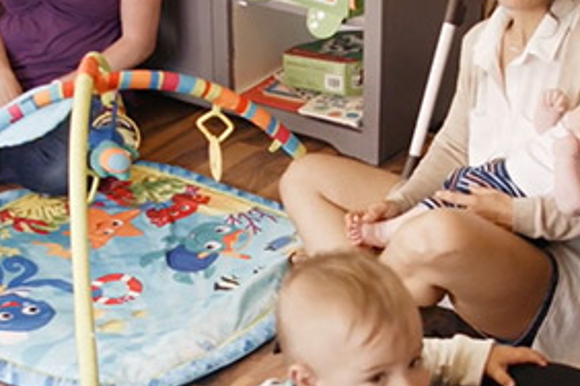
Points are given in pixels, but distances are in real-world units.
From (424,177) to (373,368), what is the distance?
1.09m

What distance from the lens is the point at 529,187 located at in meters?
2.14

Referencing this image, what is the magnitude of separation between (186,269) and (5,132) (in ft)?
1.62

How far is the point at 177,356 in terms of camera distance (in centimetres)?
234

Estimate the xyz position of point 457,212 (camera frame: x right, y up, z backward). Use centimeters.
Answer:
(30, -4, -206)

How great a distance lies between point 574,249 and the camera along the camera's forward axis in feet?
7.14

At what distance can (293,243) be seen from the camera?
2.70 m

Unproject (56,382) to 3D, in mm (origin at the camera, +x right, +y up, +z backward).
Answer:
(-445, -365, -2278)

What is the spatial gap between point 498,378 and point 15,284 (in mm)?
1385

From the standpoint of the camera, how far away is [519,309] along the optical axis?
214 cm

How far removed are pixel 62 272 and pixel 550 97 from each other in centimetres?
118

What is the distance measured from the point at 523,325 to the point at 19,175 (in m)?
1.40

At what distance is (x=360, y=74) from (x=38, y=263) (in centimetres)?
107

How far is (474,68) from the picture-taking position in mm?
2284

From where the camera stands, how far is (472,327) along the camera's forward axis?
88.4 inches

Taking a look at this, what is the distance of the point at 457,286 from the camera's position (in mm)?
2091

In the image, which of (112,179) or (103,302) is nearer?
(103,302)

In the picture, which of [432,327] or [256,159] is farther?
[256,159]

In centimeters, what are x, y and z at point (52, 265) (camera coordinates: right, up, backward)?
(-53, -16, -266)

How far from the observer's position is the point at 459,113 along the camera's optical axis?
7.72 ft
